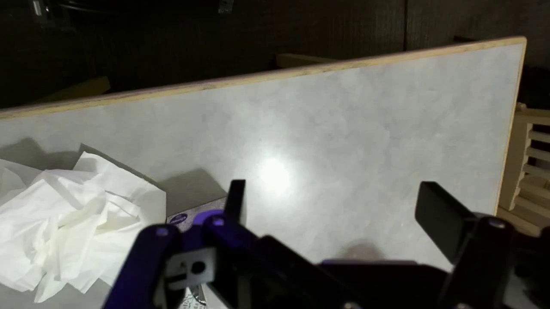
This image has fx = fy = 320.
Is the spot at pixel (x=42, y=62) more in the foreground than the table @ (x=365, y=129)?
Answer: No
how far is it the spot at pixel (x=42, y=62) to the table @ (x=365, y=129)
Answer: 1.132m
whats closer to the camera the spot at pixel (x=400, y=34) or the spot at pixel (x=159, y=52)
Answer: The spot at pixel (x=159, y=52)
